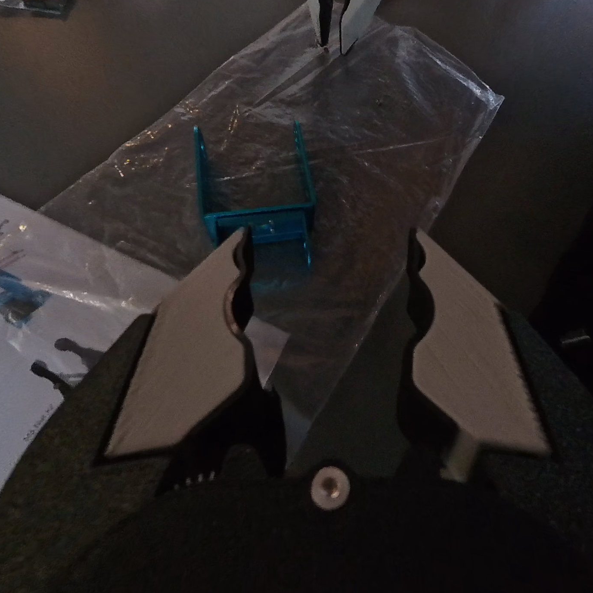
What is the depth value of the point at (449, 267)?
102 mm.
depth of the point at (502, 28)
249 mm.
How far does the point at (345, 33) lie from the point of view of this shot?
211 mm.
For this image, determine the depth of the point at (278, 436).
160 mm.
